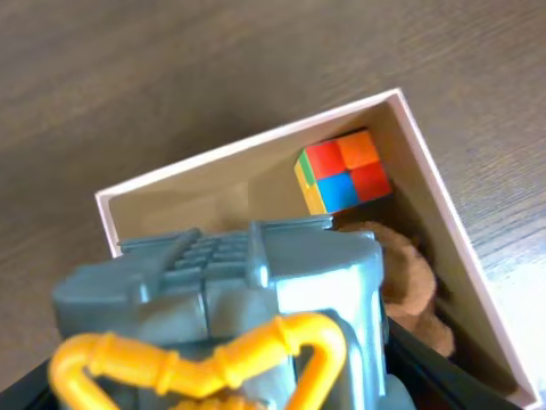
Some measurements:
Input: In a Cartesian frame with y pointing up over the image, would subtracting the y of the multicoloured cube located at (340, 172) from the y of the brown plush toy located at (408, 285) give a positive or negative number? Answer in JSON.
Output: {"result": "negative"}
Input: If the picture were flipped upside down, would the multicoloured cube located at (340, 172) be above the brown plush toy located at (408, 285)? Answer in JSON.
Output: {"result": "no"}
